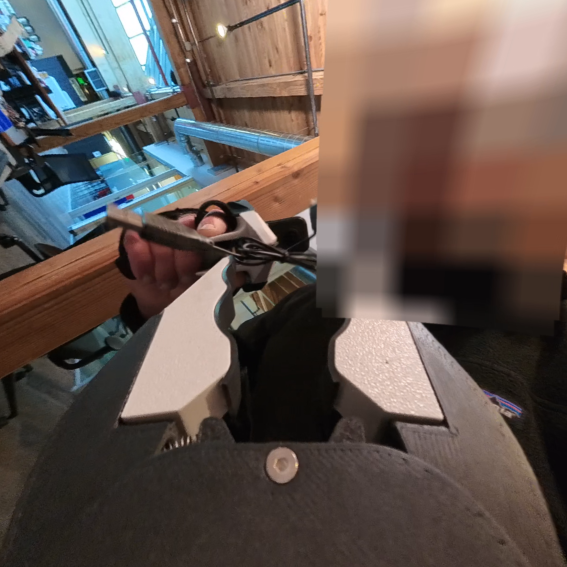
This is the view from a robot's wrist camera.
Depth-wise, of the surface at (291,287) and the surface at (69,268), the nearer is the surface at (69,268).
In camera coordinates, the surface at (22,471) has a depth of one hundred thirty-one centimetres.
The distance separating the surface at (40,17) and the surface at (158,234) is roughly seven hundred sixty-one centimetres.
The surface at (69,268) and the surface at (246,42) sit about four hundred twenty-one centimetres from each other.
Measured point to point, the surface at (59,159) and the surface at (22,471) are three hundred two centimetres apart.
